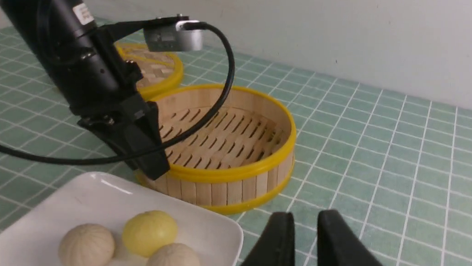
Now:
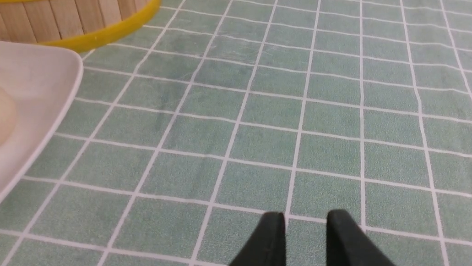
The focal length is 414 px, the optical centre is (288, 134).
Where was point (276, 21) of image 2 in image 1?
[376, 202]
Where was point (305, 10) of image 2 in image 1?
[401, 193]
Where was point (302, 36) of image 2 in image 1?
[396, 220]
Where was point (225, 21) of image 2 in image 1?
[337, 197]
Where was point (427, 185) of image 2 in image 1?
out of view
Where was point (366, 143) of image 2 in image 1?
out of view
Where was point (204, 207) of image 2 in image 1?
out of view
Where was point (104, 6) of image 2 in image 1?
[258, 185]
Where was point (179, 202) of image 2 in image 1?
out of view
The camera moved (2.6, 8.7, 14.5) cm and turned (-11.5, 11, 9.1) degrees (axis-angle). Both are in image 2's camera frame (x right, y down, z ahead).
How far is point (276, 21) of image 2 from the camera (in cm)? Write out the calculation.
Match in image 1: (376, 202)
Lens distortion: small
With the camera's turn undone = (376, 202) rotated by (11.5, -11, -9.1) degrees = (298, 110)
Disparity in y = 110 - 21 = 89 px
Pixels from centre = 110 - 134 = -24 px
Depth = (focal length * move down - pixels from centre * move ahead) / disparity = (414 * 8.7 - (-24) * 14.5) / 89 = (3601.8 - (-348)) / 89 = 3949.8 / 89 = 44.4 cm
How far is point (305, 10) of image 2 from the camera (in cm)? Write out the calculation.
Match in image 1: (401, 193)
Lens distortion: small
With the camera's turn undone = (401, 193) rotated by (11.5, -11, -9.1) degrees = (320, 97)
Disparity in y = 97 - 10 = 87 px
Pixels from centre = 97 - 134 = -37 px
Depth = (focal length * move down - pixels from centre * move ahead) / disparity = (414 * 8.7 - (-37) * 14.5) / 87 = (3601.8 - (-536.5)) / 87 = 4138.3 / 87 = 47.6 cm
